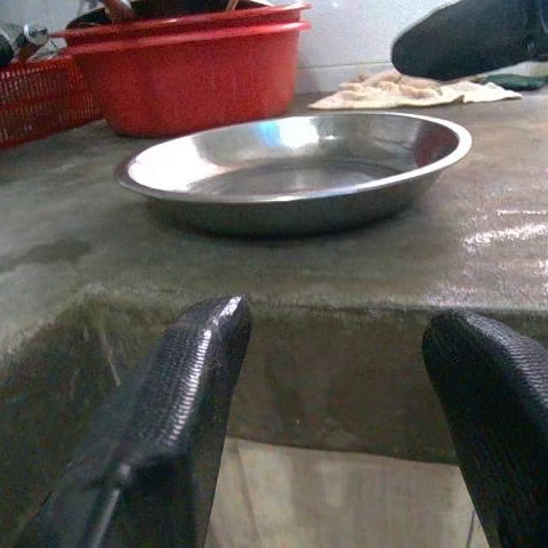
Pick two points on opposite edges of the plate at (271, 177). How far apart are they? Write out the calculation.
Physical size ≈ 14.1 cm
Endpoints: (133, 190), (459, 160)
Size in the image = √((459 - 133)² + (190 - 160)²) = 327 px
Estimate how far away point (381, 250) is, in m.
0.20
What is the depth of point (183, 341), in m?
0.07
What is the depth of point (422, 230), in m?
0.21
